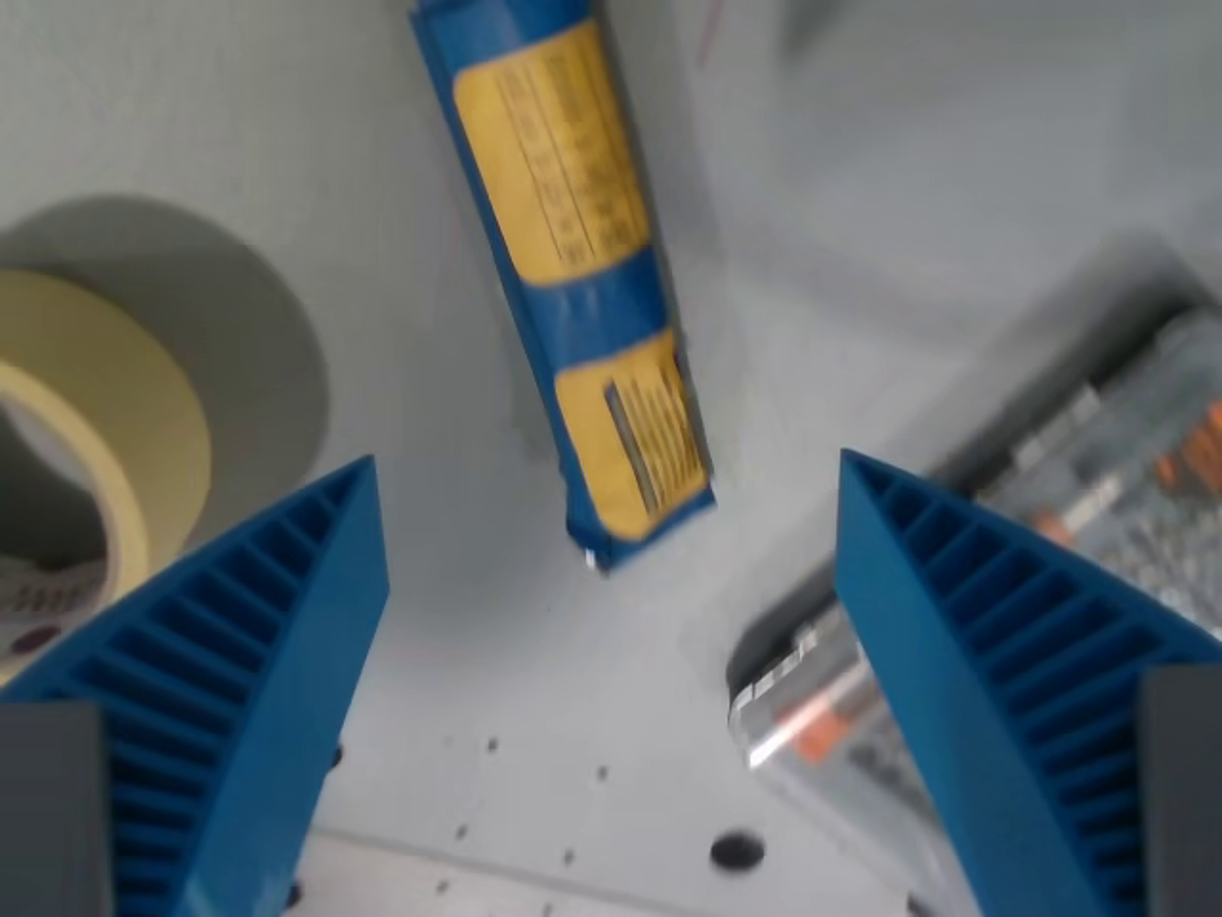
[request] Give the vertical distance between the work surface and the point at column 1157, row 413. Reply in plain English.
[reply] Its height is 0.018 metres.
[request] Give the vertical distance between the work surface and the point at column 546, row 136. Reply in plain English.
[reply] Its height is 0.030 metres.
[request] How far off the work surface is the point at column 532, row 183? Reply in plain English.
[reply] It's 0.029 metres up.
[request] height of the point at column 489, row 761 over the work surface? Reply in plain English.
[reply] Its height is 0.000 metres.
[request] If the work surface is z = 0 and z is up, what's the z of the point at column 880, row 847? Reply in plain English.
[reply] It's 0.022 metres up.
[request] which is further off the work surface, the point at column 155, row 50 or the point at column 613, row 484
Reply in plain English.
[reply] The point at column 613, row 484 is higher.
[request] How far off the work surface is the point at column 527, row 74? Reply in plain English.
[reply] Its height is 0.030 metres.
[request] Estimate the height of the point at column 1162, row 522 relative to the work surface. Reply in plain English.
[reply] Its height is 0.019 metres.
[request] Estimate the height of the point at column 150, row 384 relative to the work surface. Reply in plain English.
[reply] Its height is 0.019 metres.
